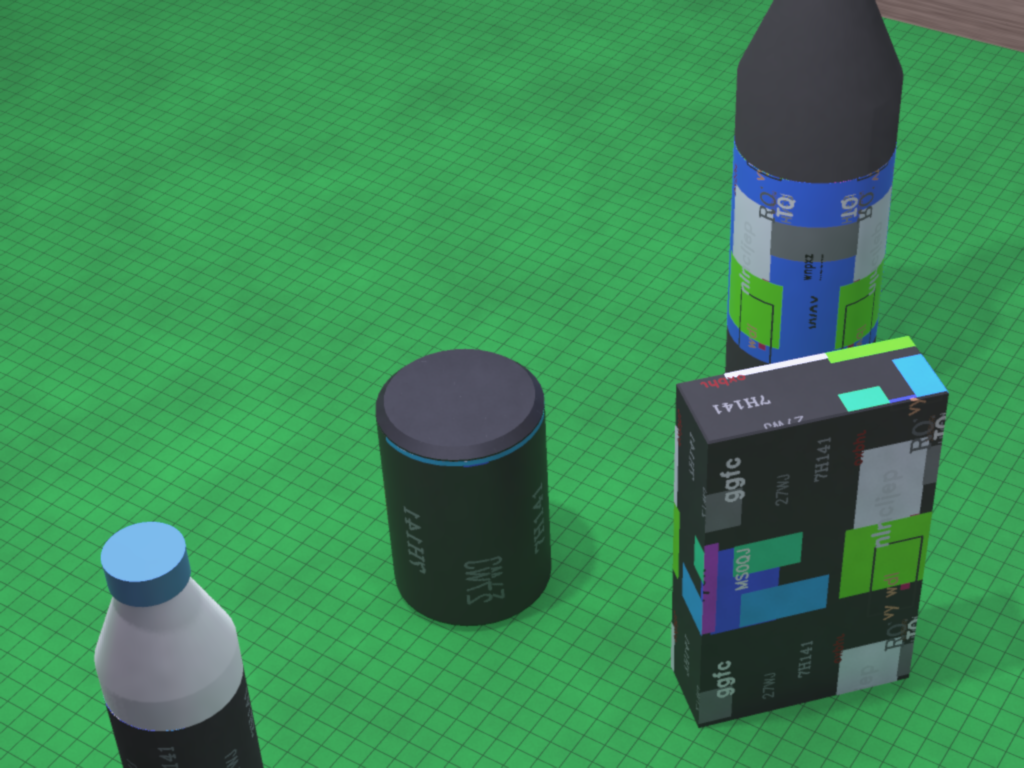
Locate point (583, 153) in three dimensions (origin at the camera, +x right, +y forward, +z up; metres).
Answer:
(0.044, 1.154, 0.143)

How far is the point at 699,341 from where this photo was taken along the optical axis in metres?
1.005

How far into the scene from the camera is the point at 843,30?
817 mm

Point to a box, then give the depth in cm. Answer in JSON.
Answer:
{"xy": [802, 527], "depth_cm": 73.7}

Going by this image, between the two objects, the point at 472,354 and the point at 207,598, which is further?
the point at 472,354

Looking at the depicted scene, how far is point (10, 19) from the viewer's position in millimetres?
1320

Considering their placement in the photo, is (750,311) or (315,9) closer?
(750,311)

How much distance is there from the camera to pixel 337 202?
3.686ft

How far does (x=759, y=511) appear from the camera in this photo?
2.377 ft

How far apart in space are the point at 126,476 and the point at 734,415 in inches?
14.46

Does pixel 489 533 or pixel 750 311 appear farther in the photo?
pixel 750 311

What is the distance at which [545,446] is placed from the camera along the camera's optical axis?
818mm

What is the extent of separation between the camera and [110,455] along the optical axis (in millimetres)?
953

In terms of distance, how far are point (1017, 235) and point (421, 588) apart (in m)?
0.440

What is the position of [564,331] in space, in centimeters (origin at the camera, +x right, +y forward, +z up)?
(2.9, 101.7, 2.9)

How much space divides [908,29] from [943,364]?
359 millimetres

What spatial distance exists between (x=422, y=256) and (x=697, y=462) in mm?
397

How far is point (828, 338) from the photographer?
35.76 inches
